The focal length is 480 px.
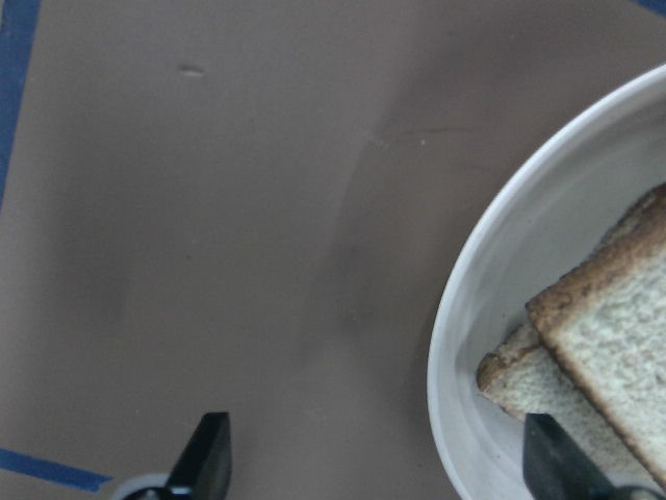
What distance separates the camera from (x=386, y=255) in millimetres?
168

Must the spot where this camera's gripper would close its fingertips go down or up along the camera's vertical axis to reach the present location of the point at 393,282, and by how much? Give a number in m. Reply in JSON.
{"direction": "up", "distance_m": 0.047}

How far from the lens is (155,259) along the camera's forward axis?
0.537ft

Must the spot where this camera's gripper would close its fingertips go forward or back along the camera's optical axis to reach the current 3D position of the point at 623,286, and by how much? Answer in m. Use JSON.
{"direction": "back", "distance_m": 0.020}

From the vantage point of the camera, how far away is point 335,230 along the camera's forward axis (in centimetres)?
16.4

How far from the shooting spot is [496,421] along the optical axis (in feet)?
0.591

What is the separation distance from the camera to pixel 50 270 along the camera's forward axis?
0.534ft

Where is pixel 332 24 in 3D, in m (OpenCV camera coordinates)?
(-0.001, -0.068, 0.144)

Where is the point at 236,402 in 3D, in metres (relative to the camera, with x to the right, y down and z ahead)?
(-0.038, 0.057, 0.183)

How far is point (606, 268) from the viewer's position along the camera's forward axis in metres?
0.145

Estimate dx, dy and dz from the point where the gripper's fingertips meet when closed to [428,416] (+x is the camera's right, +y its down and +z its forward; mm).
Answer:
(24, 7, 30)

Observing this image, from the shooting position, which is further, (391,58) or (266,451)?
(266,451)

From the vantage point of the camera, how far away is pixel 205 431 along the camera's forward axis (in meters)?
0.132

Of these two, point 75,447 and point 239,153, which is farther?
point 75,447

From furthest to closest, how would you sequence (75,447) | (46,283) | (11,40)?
(75,447) → (46,283) → (11,40)

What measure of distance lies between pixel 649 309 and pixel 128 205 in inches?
6.46

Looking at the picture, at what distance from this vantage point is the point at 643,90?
0.129 m

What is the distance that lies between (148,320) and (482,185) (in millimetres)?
125

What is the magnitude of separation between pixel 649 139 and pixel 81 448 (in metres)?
0.233

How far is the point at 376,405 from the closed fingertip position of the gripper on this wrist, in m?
0.027

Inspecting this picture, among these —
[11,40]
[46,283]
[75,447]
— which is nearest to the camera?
[11,40]

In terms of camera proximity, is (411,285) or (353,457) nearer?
(411,285)

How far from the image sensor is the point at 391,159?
0.516 feet

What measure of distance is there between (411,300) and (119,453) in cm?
12.8

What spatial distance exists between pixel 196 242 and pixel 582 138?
0.126 m

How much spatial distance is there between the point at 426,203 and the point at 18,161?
0.131 m

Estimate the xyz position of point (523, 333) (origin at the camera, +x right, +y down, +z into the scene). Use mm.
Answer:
(65, 28, 167)
